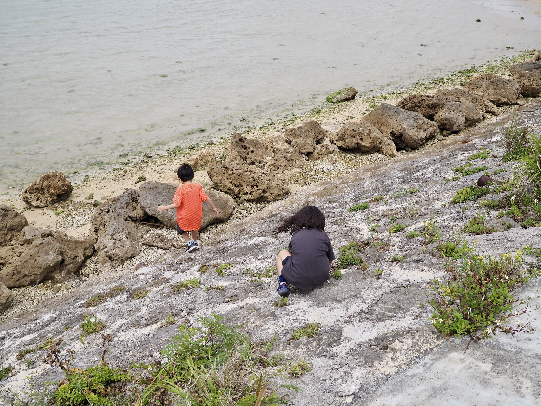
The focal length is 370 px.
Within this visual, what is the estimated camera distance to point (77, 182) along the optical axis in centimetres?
1117

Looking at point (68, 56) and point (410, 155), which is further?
point (68, 56)

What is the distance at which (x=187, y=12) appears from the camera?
29.0 metres

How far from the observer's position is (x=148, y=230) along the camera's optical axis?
803cm

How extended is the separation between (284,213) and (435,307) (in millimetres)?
4561

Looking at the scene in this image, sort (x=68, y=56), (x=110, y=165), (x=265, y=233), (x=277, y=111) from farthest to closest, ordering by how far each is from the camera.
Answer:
(x=68, y=56)
(x=277, y=111)
(x=110, y=165)
(x=265, y=233)

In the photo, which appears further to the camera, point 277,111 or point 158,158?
point 277,111

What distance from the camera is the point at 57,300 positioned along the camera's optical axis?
5.96 metres

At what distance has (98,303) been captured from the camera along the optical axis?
5.28 m

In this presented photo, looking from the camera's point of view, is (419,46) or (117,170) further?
(419,46)

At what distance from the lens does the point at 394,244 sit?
5.01 meters

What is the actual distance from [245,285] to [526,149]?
5.24m

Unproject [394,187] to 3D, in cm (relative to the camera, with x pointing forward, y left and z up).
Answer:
(755, -256, 31)

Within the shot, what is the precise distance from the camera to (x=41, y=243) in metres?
6.79

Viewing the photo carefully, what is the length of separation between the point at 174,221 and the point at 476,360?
21.2 ft

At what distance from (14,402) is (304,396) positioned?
2730 millimetres

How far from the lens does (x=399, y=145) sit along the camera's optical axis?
11.3 metres

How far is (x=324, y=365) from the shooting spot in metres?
3.09

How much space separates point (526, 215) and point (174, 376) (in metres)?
4.46

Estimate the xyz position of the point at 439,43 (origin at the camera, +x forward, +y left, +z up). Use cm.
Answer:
(2452, -1137, 1069)

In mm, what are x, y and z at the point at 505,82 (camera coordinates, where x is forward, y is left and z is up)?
(13742, -8830, 4529)

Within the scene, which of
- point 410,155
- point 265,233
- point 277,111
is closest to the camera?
point 265,233

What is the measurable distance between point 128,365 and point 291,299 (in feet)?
6.04
